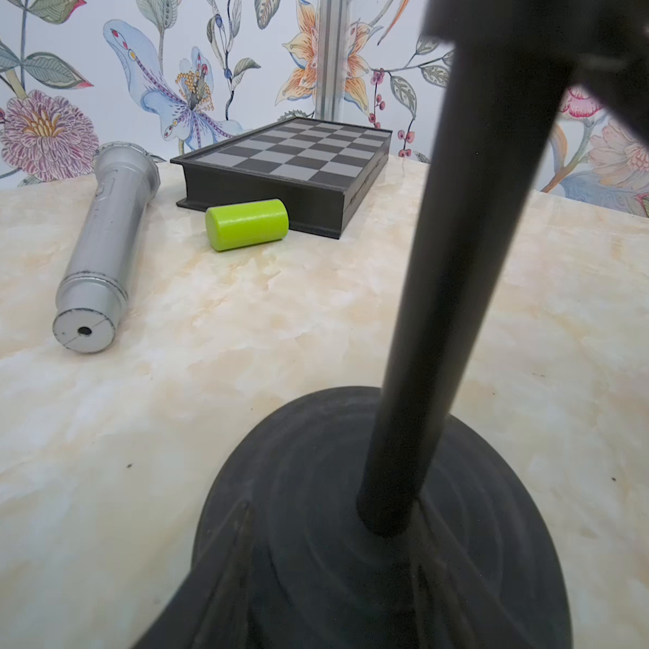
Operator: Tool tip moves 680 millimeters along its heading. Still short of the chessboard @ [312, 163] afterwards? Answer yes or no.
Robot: no
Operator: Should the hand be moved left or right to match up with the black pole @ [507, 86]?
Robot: Looks like right.
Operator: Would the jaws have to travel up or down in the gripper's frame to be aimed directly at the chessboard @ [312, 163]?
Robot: Move the gripper up.
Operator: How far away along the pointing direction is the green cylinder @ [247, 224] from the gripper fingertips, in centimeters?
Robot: I'd say 20.8 centimeters.
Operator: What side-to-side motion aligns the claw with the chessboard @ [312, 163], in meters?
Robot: It comes to 0.021 meters to the left.
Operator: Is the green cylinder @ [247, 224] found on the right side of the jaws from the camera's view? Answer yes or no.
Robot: no
